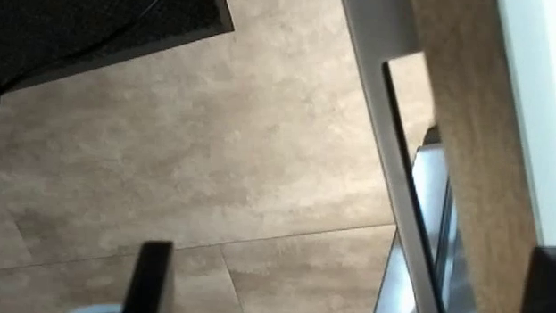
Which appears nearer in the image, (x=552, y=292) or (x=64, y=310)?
(x=552, y=292)

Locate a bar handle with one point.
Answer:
(404,169)

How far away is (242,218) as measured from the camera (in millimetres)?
1185

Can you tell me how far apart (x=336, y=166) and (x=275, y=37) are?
0.233 metres

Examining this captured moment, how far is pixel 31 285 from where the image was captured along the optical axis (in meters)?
1.406

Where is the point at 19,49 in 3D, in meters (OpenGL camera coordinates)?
(-0.455, 0.188, -1.132)

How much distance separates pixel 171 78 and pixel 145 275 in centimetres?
100.2

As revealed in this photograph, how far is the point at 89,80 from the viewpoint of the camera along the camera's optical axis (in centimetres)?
115.8

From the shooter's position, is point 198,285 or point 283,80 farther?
point 198,285

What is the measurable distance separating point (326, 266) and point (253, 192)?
0.617ft

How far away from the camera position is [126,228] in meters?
1.270

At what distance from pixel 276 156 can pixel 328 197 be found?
11.3cm

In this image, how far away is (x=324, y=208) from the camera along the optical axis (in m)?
1.130

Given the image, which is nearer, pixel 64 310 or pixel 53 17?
pixel 53 17

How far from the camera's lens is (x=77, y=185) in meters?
1.259

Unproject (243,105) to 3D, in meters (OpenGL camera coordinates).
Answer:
(-0.059, 0.084, -1.095)

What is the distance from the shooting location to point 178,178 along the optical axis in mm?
1187

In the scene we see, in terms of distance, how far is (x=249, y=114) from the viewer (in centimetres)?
109.9
